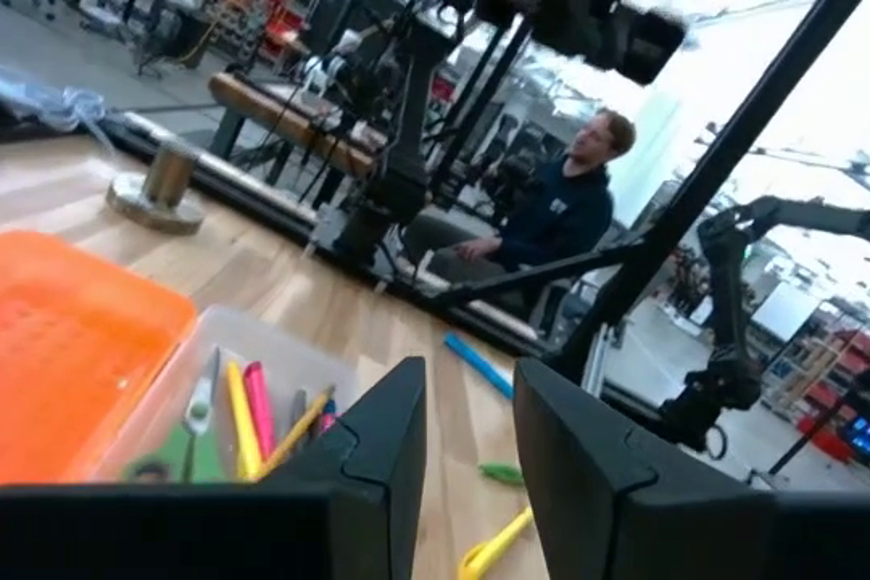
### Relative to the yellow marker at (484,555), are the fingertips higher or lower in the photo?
Higher

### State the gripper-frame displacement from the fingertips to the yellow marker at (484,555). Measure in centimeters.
Right: 2.8 centimetres / down: 23.9 centimetres / forward: 18.2 centimetres

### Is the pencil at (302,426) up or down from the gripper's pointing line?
Down

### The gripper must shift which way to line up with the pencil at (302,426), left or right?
Left

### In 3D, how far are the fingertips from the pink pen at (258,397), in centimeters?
Approximately 29.6 centimetres

